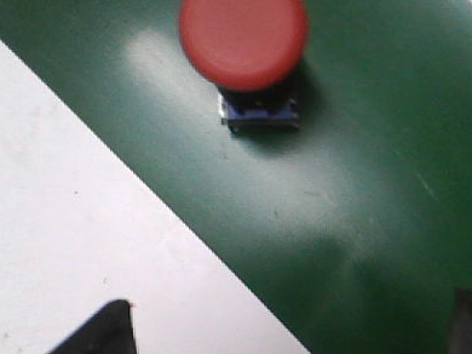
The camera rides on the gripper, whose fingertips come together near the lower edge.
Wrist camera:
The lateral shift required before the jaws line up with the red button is 1.8 centimeters left.
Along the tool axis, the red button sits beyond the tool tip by 8.4 centimeters.
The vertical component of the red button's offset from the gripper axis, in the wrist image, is 5.3 centimeters up.
